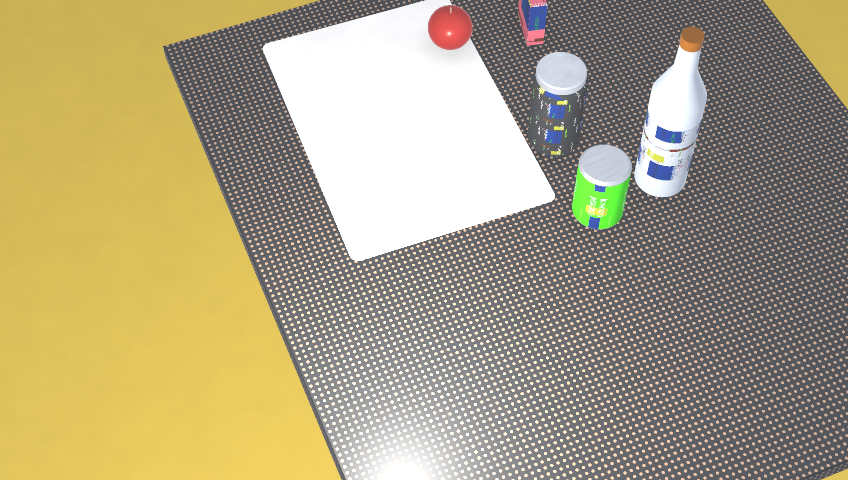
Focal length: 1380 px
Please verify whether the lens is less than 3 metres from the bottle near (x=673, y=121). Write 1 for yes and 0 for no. 1
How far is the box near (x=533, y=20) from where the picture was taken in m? 2.15 metres
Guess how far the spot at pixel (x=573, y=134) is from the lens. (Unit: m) 2.03 metres
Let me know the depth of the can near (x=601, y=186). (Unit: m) 1.90 metres
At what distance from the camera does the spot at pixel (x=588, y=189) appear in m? 1.92 metres
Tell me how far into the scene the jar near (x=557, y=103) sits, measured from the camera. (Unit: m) 1.96 metres
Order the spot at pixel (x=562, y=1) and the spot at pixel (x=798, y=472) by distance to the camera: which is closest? the spot at pixel (x=798, y=472)
